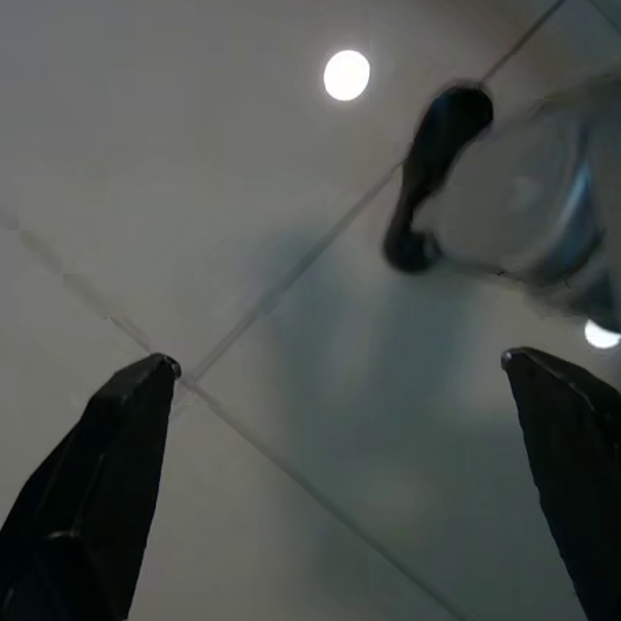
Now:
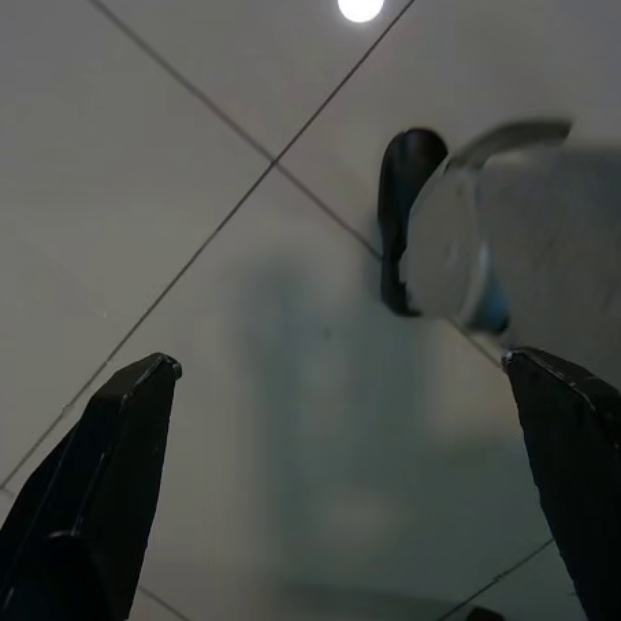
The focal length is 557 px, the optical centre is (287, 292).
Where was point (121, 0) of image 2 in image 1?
[86, 266]
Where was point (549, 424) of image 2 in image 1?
on the gripper
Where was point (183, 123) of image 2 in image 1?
hidden
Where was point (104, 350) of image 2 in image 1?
hidden
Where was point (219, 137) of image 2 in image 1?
hidden
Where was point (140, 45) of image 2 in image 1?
[102, 304]
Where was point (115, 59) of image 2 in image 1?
[80, 315]
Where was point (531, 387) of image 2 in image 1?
on the gripper
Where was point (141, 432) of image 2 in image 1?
on the gripper
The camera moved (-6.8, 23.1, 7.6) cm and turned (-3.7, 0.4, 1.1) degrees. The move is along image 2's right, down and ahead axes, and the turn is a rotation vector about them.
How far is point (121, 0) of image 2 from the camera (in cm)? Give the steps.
In image 1: (86, 266)
Lens distortion: small
Corrected for the turn = (86, 266) rotated by (3.7, -0.4, -1.1) degrees = (80, 234)
Shift in y = 234 - 0 = 234 px
Pixels from centre = 234 - 292 = -58 px
Depth = (focal length * move down - pixels from centre * move ahead) / shift = (557 * 23.1 - (-58) * 7.6) / 234 = (12866.7 - (-440.8)) / 234 = 13307.5 / 234 = 56.9 cm
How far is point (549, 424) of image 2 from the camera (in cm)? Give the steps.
In image 1: it moves with the camera, so can't triangulate
Estimated depth ~ 9.5 cm
